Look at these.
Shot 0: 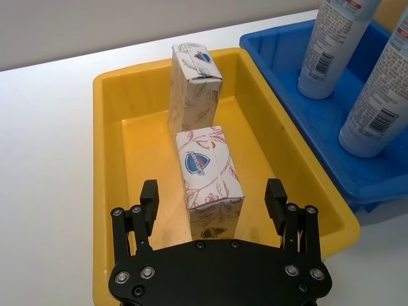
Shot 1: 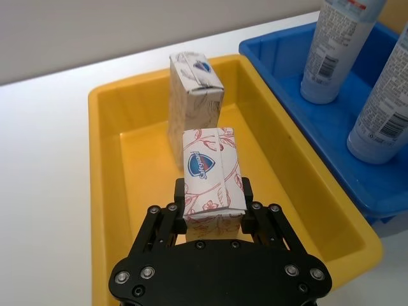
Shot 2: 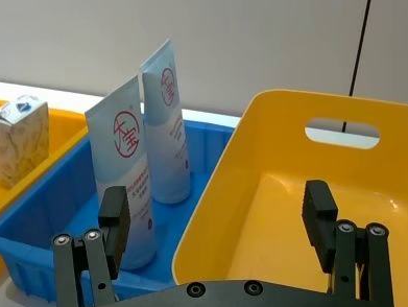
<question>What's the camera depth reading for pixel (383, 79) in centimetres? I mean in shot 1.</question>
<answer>21.7 centimeters</answer>
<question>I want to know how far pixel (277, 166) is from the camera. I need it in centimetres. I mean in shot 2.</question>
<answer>50.5 centimeters</answer>
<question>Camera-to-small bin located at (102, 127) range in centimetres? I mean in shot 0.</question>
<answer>23.6 centimeters</answer>
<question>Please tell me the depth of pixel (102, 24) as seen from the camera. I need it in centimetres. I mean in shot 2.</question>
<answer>64.2 centimeters</answer>
